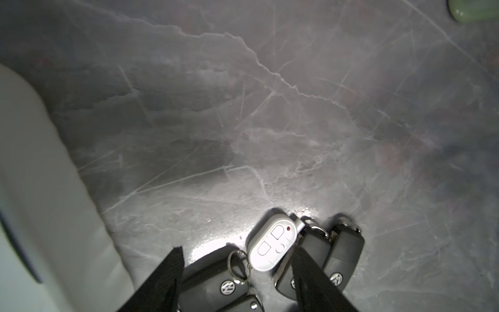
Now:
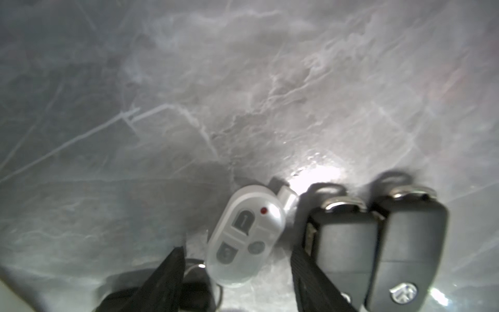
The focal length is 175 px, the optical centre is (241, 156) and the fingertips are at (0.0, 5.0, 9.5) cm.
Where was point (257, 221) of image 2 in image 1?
[284, 234]
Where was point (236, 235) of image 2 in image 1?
[271, 240]
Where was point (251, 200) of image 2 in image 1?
[283, 222]
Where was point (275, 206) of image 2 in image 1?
[294, 227]
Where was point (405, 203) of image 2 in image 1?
[348, 229]
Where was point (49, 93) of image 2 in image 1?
[190, 150]
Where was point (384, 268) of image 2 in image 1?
[331, 260]
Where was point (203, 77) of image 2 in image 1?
[267, 156]
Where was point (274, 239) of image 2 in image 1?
[290, 245]
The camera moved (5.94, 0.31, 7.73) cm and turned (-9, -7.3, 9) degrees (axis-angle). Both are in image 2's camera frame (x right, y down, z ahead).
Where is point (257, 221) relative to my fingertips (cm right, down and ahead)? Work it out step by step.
In image 1: (284, 234)
Lens distortion: small
Without the rotation = (284, 234) rotated by (9, 7.3, -9) degrees = (315, 196)
Disparity in x = 315 - 257 = 58 px
Pixels from centre = 315 - 241 = 74 px
Depth = (focal length × move right - pixels from centre × move ahead) / disparity = (175 × 5.94 - 74 × 7.73) / 58 = (1039.5 - 572.02) / 58 = 467.48 / 58 = 8.1 cm
Right of the camera ≈ 0.7 cm
Down from the camera ≈ 2.8 cm
Offset = (right, down, depth) - fingertips = (0.7, 2.8, 8.1) - (0.0, 5.0, 9.5) = (0.7, -2.2, -1.4) cm
Between the fingers? no
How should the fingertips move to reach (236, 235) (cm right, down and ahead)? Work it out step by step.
In image 1: (271, 240)
Lens distortion: small
Without the rotation = (271, 240) rotated by (9, 7.3, -9) degrees = (303, 203)
Disparity in x = 303 - 236 = 67 px
Pixels from centre = 303 - 241 = 62 px
Depth = (focal length × move right - pixels from centre × move ahead) / disparity = (175 × 5.94 - 62 × 7.73) / 67 = (1039.5 - 479.26) / 67 = 560.24 / 67 = 8.4 cm
Right of the camera ≈ -0.2 cm
Down from the camera ≈ 3.5 cm
Offset = (right, down, depth) - fingertips = (-0.2, 3.5, 8.4) - (0.0, 5.0, 9.5) = (-0.2, -1.5, -1.1) cm
Between the fingers? no
